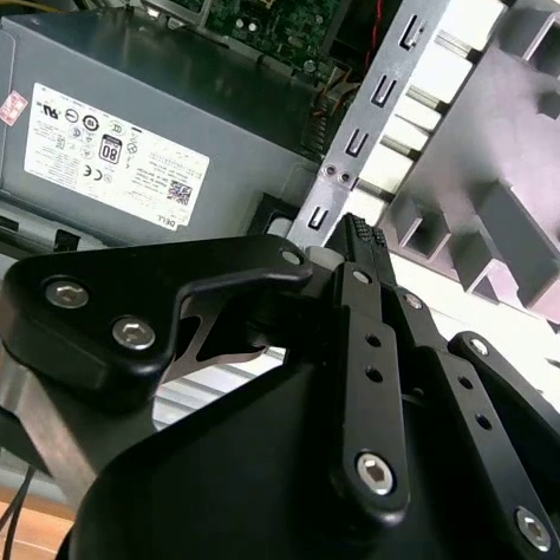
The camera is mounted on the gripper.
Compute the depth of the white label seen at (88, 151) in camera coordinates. Around 20.8 cm
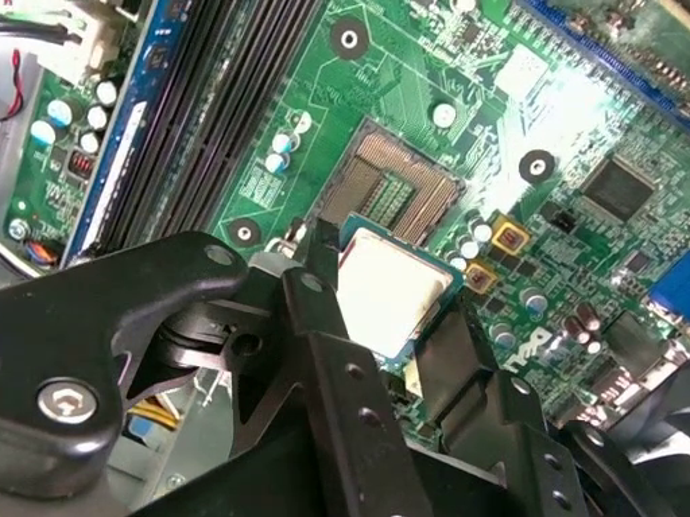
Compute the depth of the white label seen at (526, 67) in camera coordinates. Around 16.7 cm
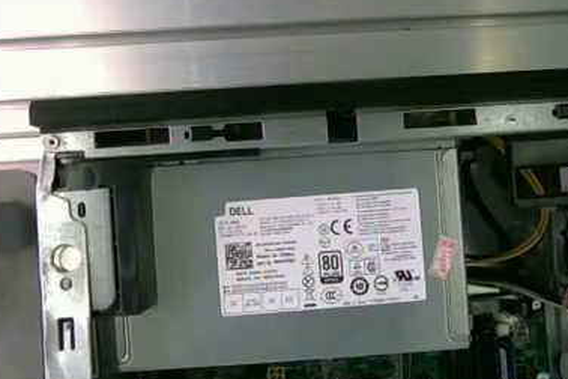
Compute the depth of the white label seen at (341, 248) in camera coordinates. Around 22.4 cm
